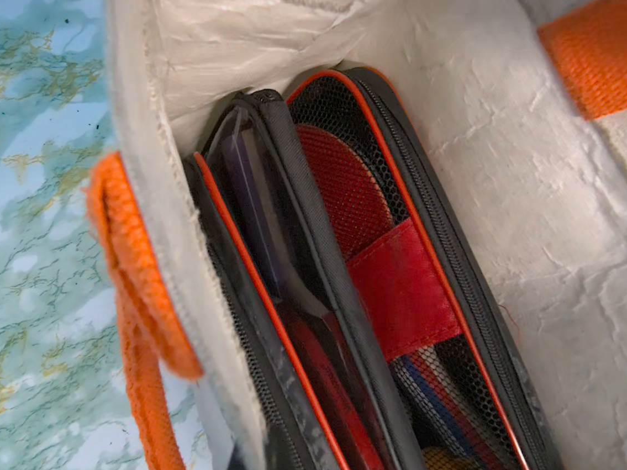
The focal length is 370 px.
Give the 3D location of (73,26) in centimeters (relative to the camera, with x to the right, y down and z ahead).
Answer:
(-20.8, -17.0, 29.1)

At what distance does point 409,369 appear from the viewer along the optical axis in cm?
22.9

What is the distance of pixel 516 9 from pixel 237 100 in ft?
0.41

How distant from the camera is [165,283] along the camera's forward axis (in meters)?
0.07

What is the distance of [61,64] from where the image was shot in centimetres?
28.2

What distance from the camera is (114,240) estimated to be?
0.231 feet

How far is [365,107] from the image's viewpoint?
0.21 metres

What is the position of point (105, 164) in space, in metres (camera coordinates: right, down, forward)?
(-0.042, -0.013, 0.069)

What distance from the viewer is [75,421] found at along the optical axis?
0.25m

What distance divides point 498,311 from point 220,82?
0.582 ft

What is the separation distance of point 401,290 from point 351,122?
0.09m

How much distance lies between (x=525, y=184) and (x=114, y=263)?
0.624ft

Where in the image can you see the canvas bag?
(566, 269)

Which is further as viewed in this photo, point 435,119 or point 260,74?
point 435,119

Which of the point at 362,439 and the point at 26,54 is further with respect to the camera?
the point at 26,54

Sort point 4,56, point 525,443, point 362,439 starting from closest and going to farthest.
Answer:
1. point 362,439
2. point 525,443
3. point 4,56

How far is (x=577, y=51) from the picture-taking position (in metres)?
0.17

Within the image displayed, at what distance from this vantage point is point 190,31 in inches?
4.49
